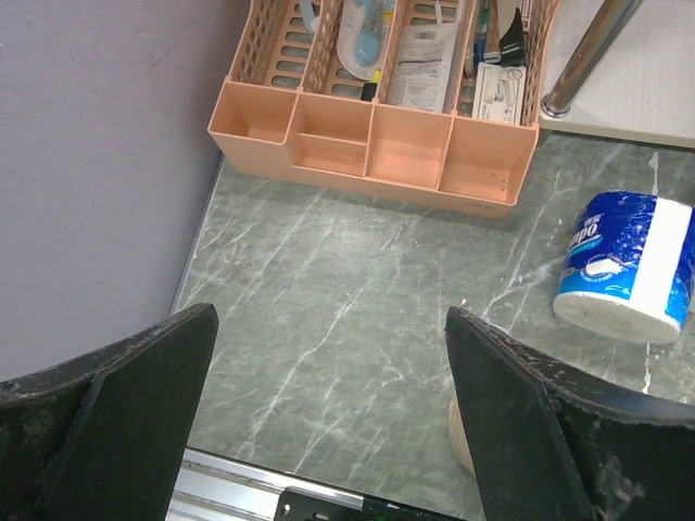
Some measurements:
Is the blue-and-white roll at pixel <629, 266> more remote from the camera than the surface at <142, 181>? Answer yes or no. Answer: No
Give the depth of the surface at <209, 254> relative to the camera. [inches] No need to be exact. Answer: ~19 inches
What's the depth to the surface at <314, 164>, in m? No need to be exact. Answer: ~0.49 metres
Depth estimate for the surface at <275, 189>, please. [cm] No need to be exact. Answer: ~51 centimetres
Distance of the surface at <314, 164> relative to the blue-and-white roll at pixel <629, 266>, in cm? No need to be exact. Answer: ~33 centimetres
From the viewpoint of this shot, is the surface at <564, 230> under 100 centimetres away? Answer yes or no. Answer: Yes
